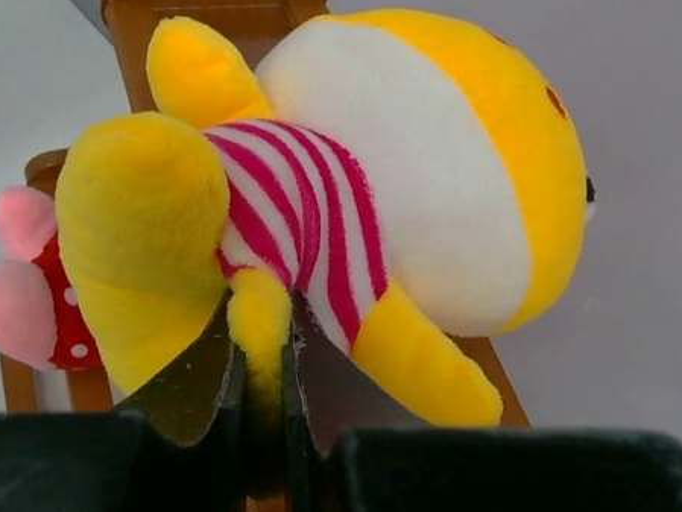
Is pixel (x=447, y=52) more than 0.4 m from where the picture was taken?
No
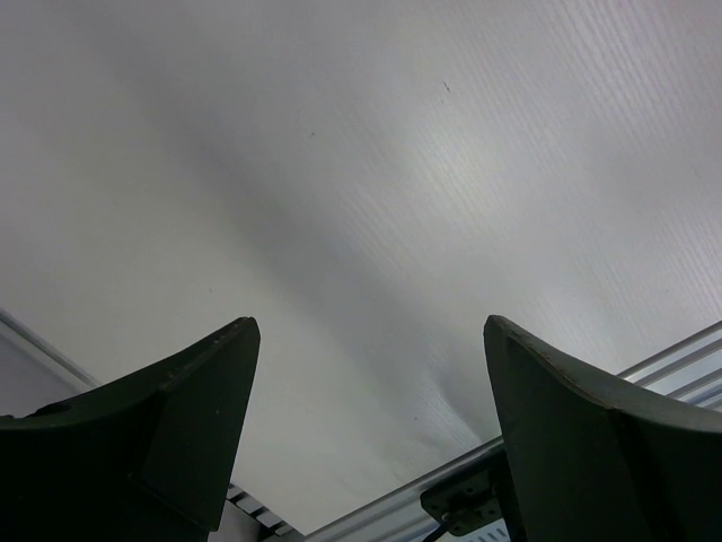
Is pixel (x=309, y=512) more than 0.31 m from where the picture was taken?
Yes
